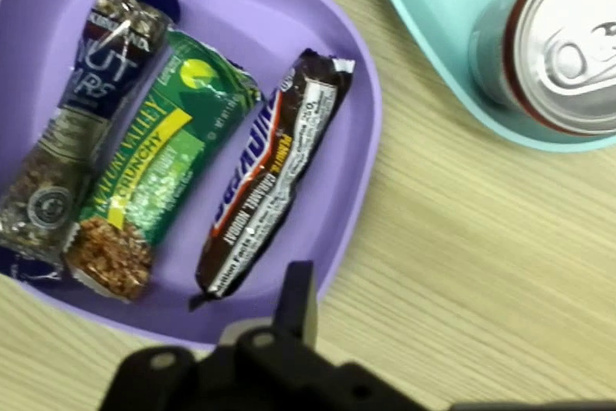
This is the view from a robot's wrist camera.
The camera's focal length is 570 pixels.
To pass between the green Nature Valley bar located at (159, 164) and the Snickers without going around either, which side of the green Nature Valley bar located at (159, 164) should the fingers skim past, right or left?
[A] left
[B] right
B

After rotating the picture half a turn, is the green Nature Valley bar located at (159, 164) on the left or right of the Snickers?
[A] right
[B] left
A

